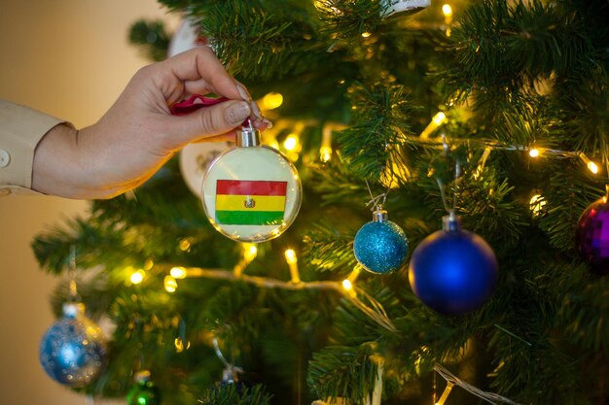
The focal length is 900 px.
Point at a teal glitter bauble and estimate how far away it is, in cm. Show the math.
Pixel: (73, 348)
Edges: (72, 386), (75, 303)
Span in pixels = sqrt((75 - 72)^2 + (386 - 303)^2) = 83 px
Actual span: about 6.5 cm
Depth = focal length * actual span / span in pixels = 900 * 6.5 / 83 = 70.5 cm
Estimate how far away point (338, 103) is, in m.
0.69
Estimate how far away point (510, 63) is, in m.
0.50
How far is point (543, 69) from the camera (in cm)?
50.4
